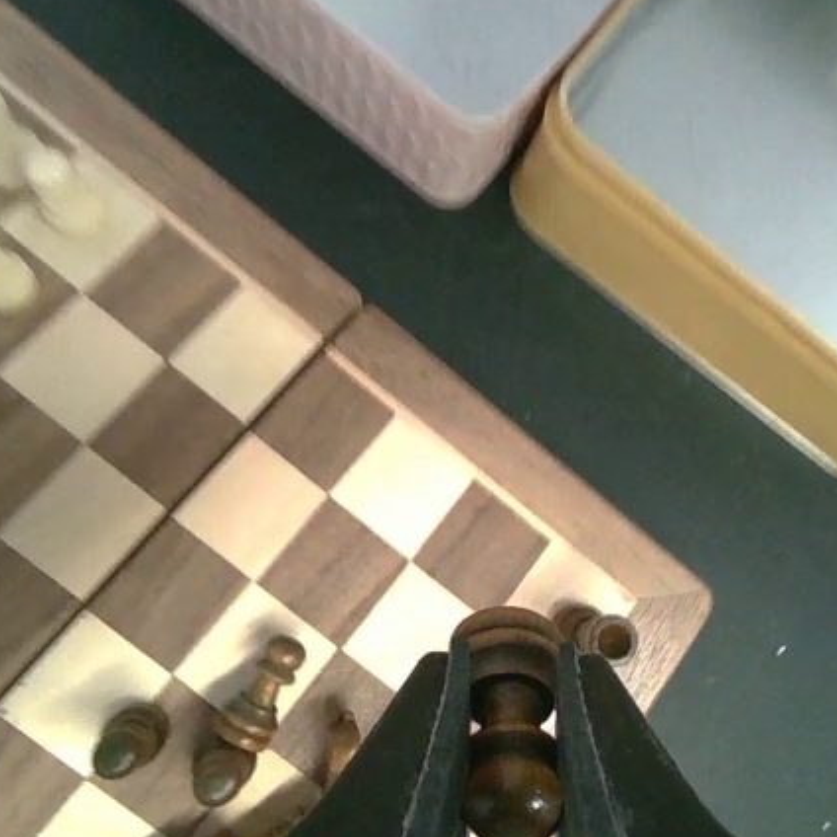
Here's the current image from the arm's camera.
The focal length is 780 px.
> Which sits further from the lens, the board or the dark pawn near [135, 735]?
the board
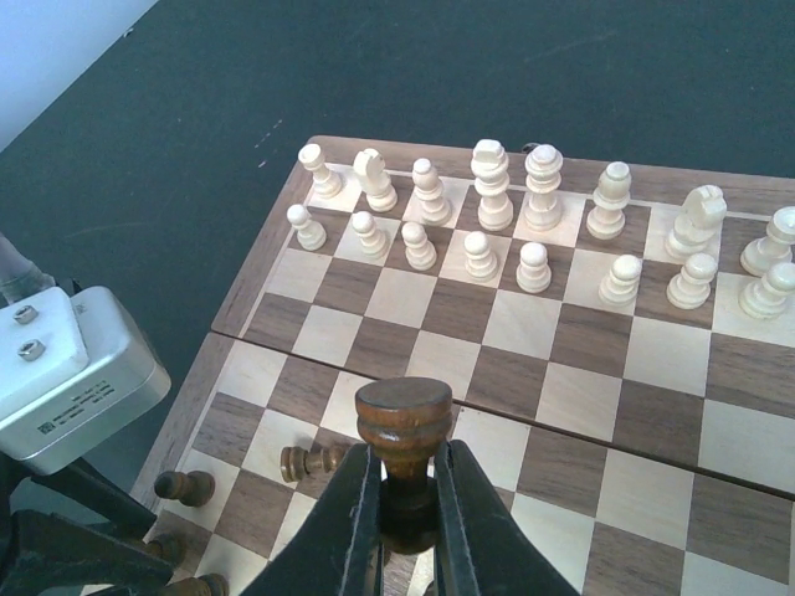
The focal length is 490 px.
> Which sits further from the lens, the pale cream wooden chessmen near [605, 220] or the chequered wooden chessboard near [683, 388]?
the pale cream wooden chessmen
